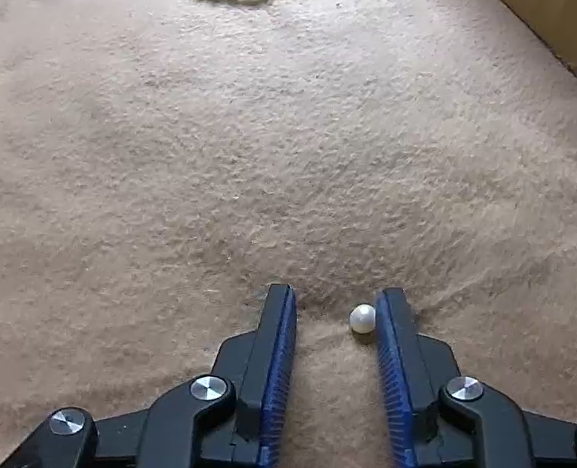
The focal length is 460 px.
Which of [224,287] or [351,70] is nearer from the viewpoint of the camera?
[224,287]

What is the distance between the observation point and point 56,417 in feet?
0.24

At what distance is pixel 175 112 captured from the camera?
0.525 ft

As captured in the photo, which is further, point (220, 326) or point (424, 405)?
point (220, 326)

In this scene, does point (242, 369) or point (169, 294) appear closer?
point (242, 369)

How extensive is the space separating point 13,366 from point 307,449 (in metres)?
0.09

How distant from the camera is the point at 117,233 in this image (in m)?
0.14

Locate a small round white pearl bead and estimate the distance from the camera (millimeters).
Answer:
(361,318), 123 millimeters

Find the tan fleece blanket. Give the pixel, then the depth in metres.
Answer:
[29, 175], 0.148 metres

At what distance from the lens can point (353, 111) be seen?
160mm

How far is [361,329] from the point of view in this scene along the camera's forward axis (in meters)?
0.12

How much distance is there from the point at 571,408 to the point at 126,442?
0.380ft

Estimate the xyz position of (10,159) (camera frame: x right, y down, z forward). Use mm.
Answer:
(-105, -25, 151)

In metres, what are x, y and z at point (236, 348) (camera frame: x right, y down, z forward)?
(-0.012, 0.025, 0.100)

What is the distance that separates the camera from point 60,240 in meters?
0.14

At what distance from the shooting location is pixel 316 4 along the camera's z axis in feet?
0.62

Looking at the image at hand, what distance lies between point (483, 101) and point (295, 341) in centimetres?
11.5

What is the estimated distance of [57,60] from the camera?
17.6 centimetres

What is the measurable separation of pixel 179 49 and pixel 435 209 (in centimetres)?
11.9
